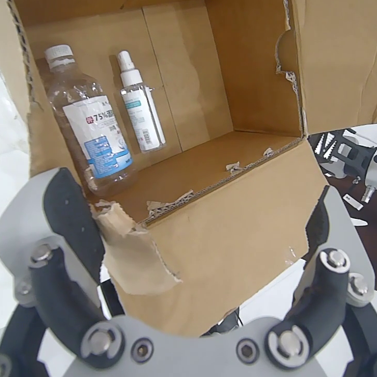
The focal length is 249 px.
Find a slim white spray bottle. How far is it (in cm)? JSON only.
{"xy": [139, 106], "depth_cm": 33.3}
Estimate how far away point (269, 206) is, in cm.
29.0
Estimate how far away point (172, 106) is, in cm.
38.8
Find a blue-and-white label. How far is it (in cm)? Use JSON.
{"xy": [95, 134], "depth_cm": 28.3}
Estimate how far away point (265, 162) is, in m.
0.302
